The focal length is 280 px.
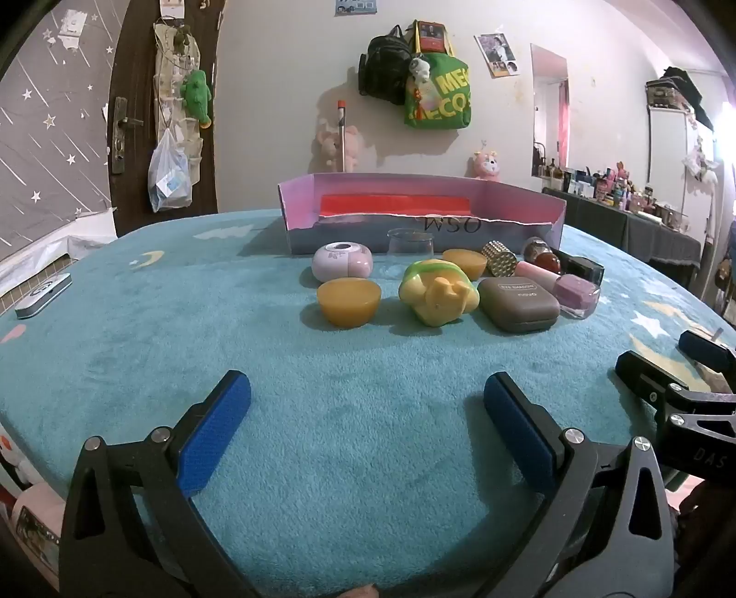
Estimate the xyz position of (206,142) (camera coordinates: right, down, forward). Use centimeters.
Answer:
(-78.6, -75.1, 110.3)

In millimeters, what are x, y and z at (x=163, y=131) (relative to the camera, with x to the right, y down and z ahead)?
(-743, -597, 716)

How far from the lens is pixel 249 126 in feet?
3.82

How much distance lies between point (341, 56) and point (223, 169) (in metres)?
0.84

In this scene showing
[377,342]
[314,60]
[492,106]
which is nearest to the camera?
[377,342]

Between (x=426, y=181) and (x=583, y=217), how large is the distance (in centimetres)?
112.1

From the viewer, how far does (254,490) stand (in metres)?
0.07

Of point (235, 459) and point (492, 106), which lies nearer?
point (235, 459)

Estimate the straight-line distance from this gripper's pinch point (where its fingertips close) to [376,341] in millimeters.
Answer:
20

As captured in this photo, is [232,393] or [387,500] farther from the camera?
[232,393]

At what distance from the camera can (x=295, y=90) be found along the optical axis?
1099mm

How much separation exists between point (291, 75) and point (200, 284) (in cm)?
138.1

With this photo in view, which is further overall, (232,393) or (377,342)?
(377,342)

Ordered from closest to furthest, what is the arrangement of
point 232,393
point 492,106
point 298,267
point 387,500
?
point 387,500, point 232,393, point 298,267, point 492,106

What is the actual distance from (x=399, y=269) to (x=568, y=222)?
1.41 meters

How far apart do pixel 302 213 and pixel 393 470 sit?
12.63 inches

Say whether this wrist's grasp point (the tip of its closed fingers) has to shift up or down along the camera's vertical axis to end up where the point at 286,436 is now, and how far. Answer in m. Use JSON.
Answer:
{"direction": "down", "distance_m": 0.017}

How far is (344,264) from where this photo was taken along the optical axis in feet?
0.64

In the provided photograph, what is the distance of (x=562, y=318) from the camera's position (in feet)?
0.53

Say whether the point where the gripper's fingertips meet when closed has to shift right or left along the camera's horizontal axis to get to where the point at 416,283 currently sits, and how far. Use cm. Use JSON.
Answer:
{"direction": "right", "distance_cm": 2.7}

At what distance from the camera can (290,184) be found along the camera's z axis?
0.934ft

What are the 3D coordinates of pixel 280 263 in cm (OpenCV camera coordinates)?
(-7.7, -2.7, 24.7)

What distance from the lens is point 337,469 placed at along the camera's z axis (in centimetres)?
8.0

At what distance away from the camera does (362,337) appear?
0.15 m

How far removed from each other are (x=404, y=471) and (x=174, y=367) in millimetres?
119

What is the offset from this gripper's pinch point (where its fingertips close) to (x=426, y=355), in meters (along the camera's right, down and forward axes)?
(0.030, -0.004, 0.005)

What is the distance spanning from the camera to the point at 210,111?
1.07 meters
